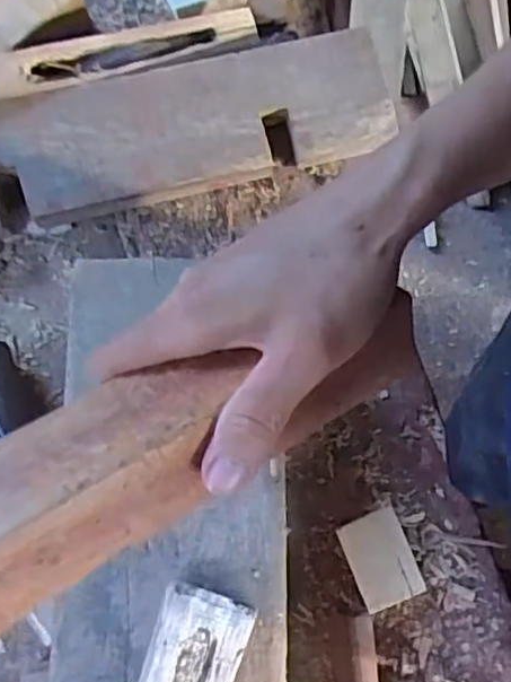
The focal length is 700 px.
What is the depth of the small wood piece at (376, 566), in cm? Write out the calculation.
Opposite edges: (363, 516), (400, 604)
Actual span ≈ 8.1 cm
Span in pixels = sqrt((400 - 363)^2 + (604 - 516)^2) = 95 px
Distance = focal length * actual span / span in pixels = 700 * 8.1 / 95 = 59.7 cm
